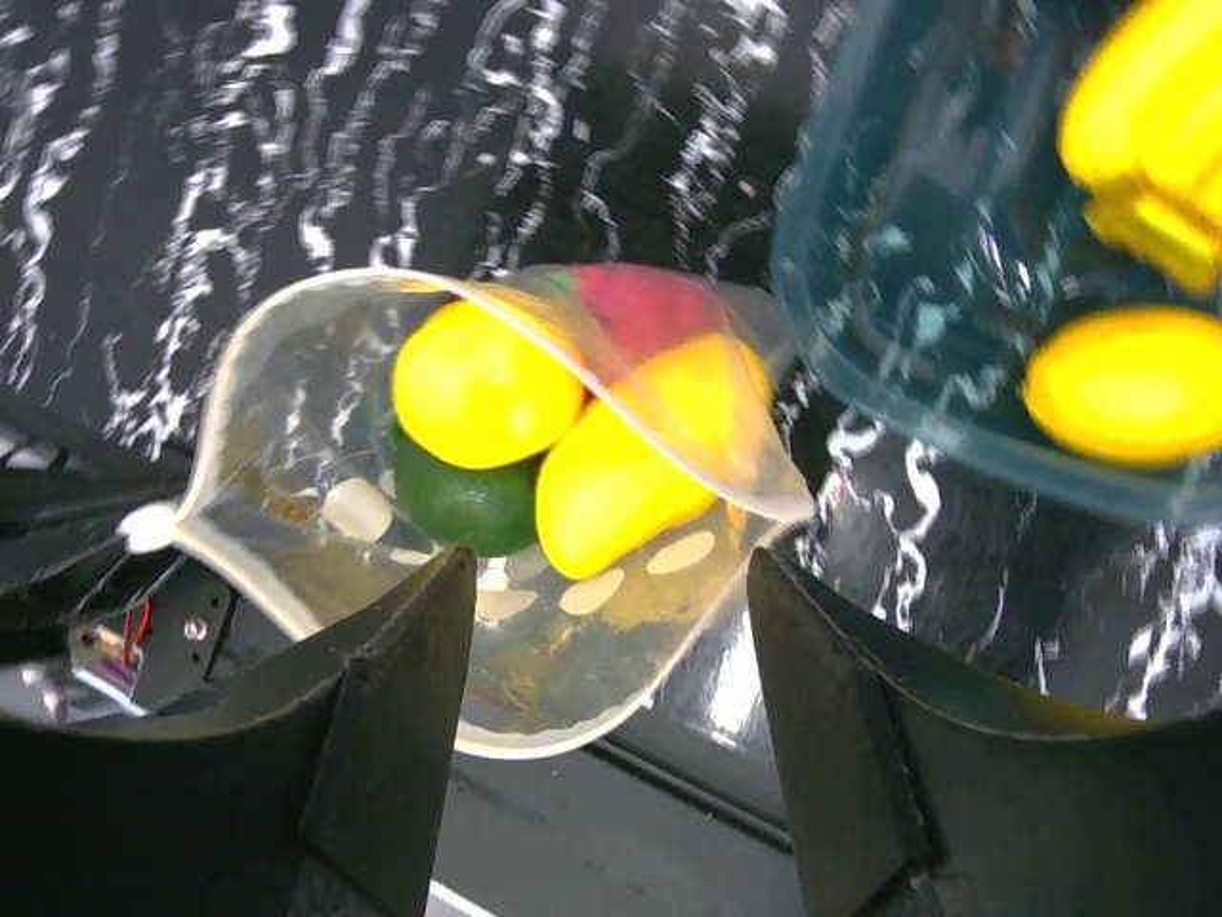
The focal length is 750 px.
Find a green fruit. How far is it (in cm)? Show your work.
Pixel: (464, 497)
Edge pixels: (395, 477), (532, 511)
Span in the image = sqrt((532 - 395)^2 + (511 - 477)^2) = 141 px
Actual span ≈ 6.0 cm
Depth = focal length * actual span / span in the image = 750 * 6.0 / 141 = 31.9 cm
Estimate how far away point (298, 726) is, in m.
0.07
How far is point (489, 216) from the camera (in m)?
0.44
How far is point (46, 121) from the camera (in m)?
0.51
